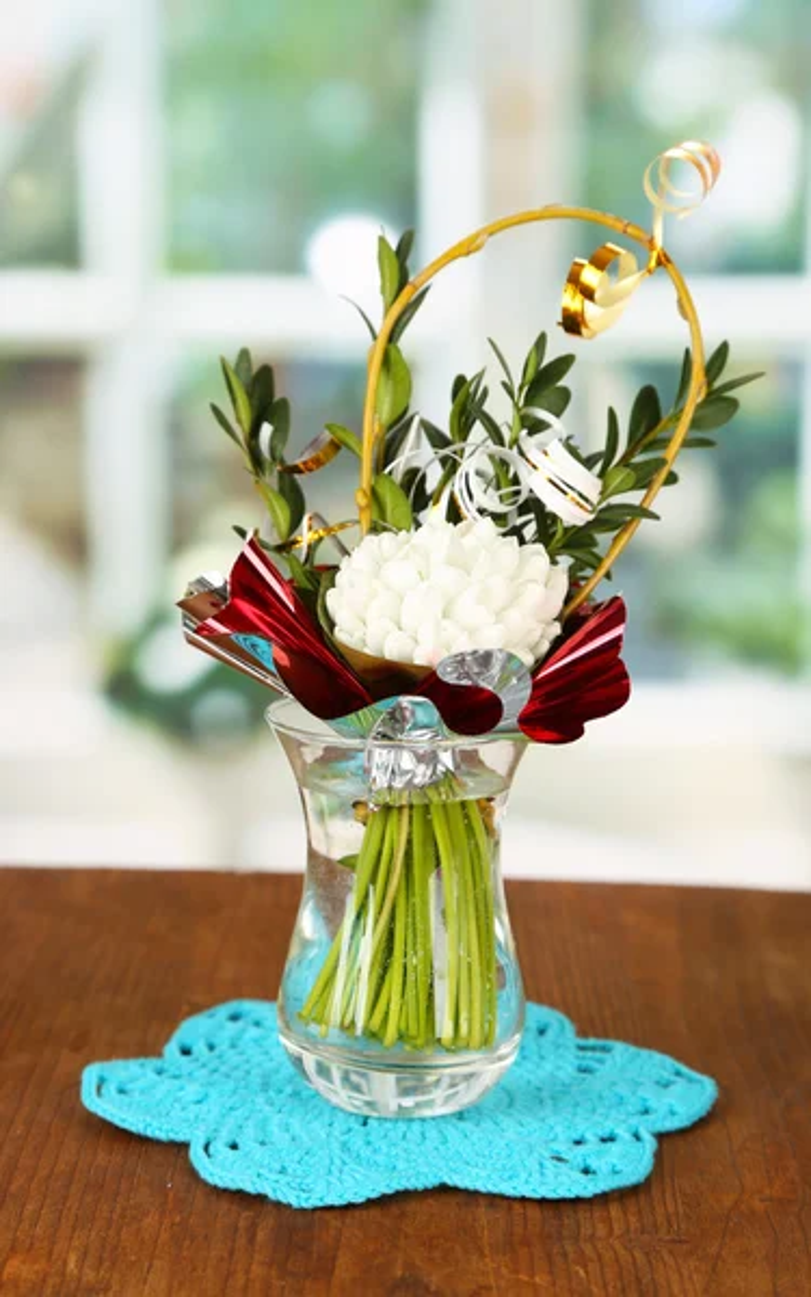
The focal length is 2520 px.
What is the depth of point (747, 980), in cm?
76.4
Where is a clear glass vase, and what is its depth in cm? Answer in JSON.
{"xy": [399, 921], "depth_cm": 62.4}
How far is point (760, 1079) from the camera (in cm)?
69.0
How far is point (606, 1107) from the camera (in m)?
0.67
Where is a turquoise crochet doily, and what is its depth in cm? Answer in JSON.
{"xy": [364, 1157], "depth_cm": 63.3}
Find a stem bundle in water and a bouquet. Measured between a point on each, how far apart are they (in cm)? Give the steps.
Stem bundle in water: at (416, 932), depth: about 62.5 cm
Bouquet: at (453, 597), depth: about 59.8 cm
Offset across the image: about 8.3 cm
Depth offset = 62.5 - 59.8 = 2.7 cm
Total distance = sqrt(offset across the image^2 + depth offset^2) = sqrt(8.3^2 + 2.7^2) = 8.7 cm
